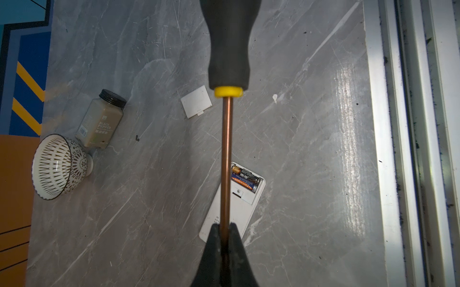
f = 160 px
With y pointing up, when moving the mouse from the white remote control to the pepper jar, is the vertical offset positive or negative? positive
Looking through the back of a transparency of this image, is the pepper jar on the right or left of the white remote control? right
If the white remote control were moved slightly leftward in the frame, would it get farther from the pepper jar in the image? no
